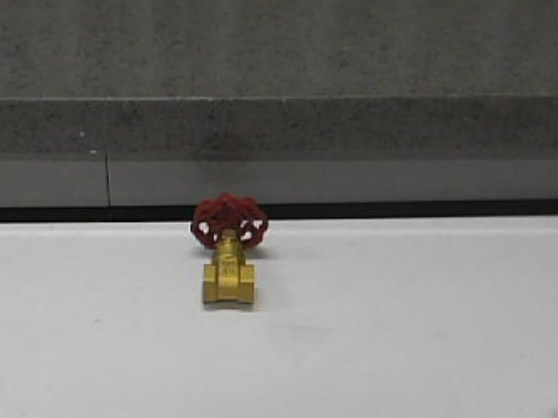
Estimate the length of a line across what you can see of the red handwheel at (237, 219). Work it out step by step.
Real size ≈ 5.1 cm
Opposite edges: (192, 221), (266, 218)
Size in pixels = √((266 − 192)² + (221 − 218)²) = 74 px
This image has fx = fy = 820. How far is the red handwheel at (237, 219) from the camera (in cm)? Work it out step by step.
Distance from the camera = focal length × real size ÷ size in pixels = 820 × 5.1 ÷ 74 = 56.5 cm
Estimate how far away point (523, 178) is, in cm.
59.6
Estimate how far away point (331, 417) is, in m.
0.46
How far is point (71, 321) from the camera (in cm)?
52.8
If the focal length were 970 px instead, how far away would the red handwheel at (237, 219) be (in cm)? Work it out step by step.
Distance from the camera = focal length × real size ÷ size in pixels = 970 × 5.1 ÷ 74 = 66.9 cm
